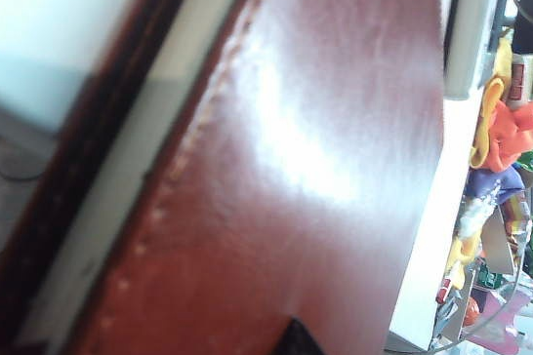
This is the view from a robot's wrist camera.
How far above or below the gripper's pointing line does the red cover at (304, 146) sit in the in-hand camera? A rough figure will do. Up 41 millimetres.
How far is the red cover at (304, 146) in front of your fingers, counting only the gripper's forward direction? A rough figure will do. Approx. 9 millimetres.
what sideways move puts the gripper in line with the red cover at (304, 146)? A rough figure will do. Right 22 millimetres.
